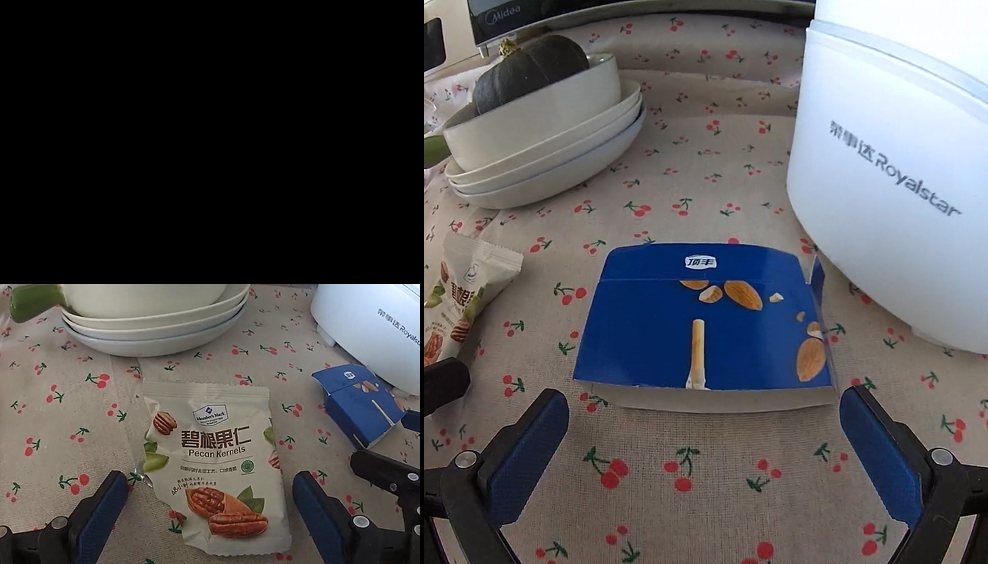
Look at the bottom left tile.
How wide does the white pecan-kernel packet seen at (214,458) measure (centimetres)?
Roughly 7 cm.
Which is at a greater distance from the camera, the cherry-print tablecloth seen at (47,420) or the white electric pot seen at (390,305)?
The white electric pot.
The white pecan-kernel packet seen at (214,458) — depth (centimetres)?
Roughly 12 cm.
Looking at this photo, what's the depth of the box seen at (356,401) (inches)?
Roughly 6 in.
